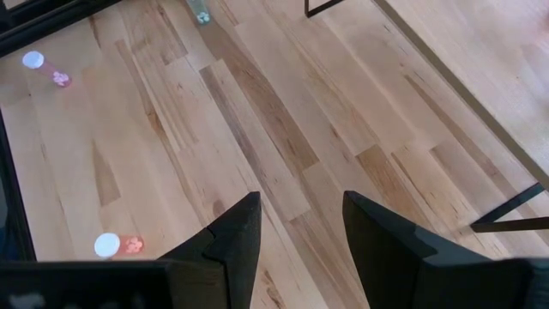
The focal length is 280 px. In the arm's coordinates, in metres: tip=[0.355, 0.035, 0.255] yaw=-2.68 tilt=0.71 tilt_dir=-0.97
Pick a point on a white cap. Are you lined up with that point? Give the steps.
White cap: at (107, 241)
Where the gripper would land if lowered vertically: (312, 237)
Gap right in the picture ≈ -0.232 m
Gap up in the picture ≈ -0.010 m
Picture right, in the arm's axes = (cos(yaw), sin(yaw)) = (cos(-2.68), sin(-2.68)) = (-0.895, -0.445)
Picture up, in the arm's axes = (-sin(yaw), cos(yaw)) = (0.445, -0.895)
Move = gap right · picture right + gap up · picture up = -0.232 · (-0.895, -0.445) + (-0.010) · (0.445, -0.895) = (0.203, 0.112) m
Target = tip + move = (0.355, 0.035) + (0.203, 0.112) = (0.558, 0.147) m
Length of the move = √(0.203² + 0.112²) = 0.232 m
Lined up (within 0.02 m)? 0.232 ≥ 0.02, so no
